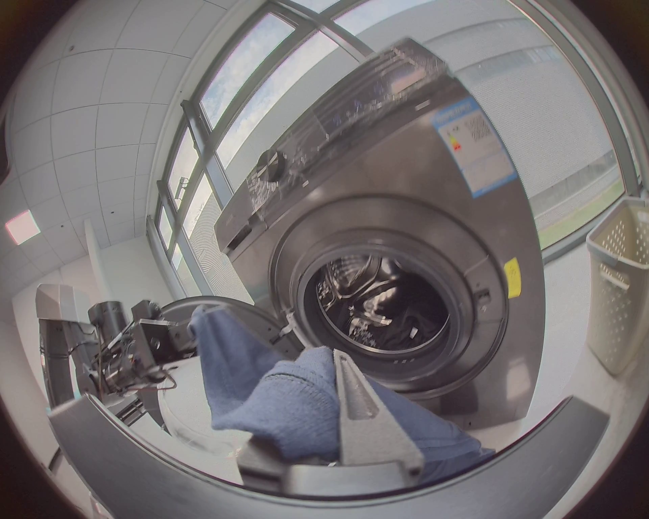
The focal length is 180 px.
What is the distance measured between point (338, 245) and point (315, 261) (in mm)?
56

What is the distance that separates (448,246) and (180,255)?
9.965ft

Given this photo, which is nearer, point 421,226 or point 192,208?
point 421,226

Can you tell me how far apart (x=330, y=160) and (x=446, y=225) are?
6.89 inches

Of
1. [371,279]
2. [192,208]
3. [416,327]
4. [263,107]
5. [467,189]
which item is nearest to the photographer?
[467,189]

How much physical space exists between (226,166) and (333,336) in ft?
5.27

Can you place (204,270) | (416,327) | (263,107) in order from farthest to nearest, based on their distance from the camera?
(204,270)
(263,107)
(416,327)

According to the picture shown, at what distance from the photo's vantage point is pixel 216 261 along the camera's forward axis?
1.77 metres

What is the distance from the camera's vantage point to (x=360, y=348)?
0.42 metres

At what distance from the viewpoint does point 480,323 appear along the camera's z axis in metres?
0.20

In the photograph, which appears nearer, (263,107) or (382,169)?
(382,169)

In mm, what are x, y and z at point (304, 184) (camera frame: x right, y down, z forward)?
(-32, -114, 256)

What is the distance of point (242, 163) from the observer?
1223mm

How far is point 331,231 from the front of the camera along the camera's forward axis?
0.28m

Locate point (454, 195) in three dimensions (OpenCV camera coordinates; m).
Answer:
(0.152, -0.075, 0.172)

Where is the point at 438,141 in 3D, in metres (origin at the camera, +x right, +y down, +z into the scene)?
(0.131, -0.137, 0.158)

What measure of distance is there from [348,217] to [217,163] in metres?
1.69

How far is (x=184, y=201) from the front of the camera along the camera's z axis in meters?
1.75

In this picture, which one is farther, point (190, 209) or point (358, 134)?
point (190, 209)

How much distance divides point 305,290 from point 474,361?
1.132 ft

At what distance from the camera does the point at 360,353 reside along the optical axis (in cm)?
40.7

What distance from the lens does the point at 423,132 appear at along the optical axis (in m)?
0.16

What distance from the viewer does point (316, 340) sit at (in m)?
0.39
